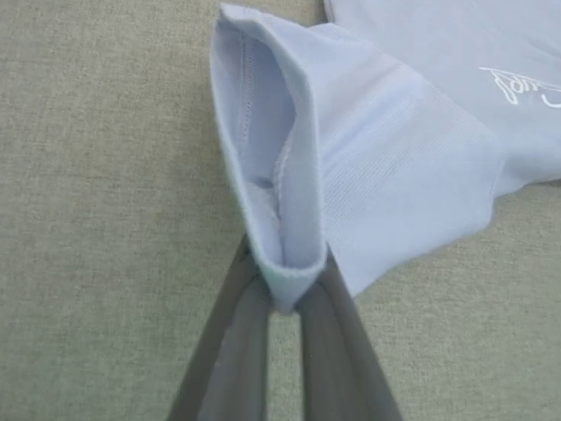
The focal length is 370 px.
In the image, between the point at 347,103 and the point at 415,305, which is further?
the point at 415,305

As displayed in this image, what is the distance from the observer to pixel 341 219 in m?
0.131

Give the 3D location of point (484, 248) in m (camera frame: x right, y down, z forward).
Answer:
(0.113, 0.021, 0.205)

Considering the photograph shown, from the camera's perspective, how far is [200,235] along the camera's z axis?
16.7cm

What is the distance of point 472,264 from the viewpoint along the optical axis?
0.200 m

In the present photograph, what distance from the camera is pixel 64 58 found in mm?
180

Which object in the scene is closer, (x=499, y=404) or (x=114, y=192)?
(x=114, y=192)

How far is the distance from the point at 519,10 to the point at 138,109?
0.980 feet

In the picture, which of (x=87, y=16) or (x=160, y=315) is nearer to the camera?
(x=160, y=315)

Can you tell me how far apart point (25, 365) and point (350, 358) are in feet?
0.444

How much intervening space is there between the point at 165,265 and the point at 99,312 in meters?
0.031

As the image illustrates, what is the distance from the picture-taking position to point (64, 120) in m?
0.169

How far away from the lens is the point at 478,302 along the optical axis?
0.639 feet

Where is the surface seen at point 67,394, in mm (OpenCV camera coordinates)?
(-80, 69, 138)

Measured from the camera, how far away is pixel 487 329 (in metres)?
0.192

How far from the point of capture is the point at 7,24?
180mm

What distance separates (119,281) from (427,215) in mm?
129

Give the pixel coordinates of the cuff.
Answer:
(279, 221)
